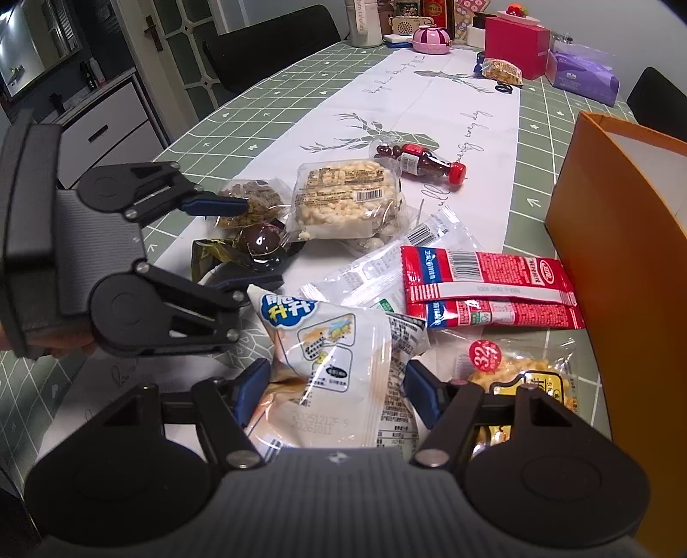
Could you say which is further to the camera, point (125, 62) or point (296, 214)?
point (125, 62)

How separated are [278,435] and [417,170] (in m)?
0.264

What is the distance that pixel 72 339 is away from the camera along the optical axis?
0.137 meters

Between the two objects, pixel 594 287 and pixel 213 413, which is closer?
pixel 213 413

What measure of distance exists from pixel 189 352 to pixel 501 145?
1.257ft

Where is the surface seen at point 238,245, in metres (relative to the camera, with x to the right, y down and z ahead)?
(-0.077, -0.034, 0.240)

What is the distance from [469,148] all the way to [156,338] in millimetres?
356

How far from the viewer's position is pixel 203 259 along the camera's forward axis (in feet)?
0.763

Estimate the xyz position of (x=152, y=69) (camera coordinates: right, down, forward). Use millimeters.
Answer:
(-1060, -1258, 1290)

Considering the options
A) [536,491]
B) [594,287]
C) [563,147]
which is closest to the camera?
[536,491]

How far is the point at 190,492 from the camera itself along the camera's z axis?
0.144 feet

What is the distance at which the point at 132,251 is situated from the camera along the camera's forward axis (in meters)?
0.156

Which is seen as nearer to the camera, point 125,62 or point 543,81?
point 543,81

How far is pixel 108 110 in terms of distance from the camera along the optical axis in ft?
4.099

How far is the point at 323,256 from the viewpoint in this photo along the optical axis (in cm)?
25.7

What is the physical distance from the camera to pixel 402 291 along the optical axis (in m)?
0.209

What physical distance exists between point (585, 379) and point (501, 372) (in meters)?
0.081

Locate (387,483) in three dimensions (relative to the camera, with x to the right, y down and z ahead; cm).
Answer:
(0.9, 3.4, 4.9)

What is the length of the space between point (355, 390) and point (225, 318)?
101mm

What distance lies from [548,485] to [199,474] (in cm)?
6.5

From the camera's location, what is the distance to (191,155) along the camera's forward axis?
417 mm

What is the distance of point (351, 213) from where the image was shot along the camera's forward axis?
22.6 centimetres

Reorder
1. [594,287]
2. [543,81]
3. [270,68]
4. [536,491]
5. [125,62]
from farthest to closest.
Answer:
[125,62]
[270,68]
[543,81]
[594,287]
[536,491]
